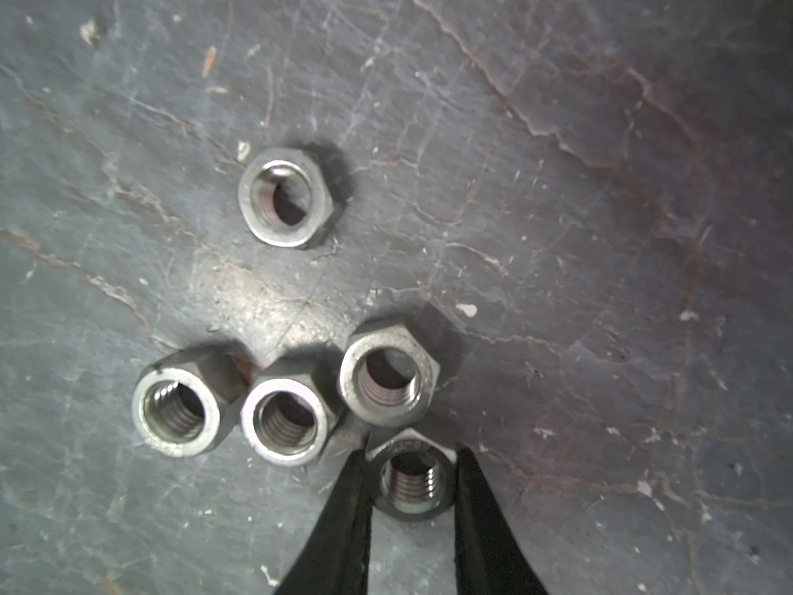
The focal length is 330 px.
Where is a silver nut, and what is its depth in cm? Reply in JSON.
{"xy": [287, 205], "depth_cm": 8.8}
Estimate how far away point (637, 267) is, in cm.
8.7
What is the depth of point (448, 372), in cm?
9.4
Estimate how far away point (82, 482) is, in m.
0.105
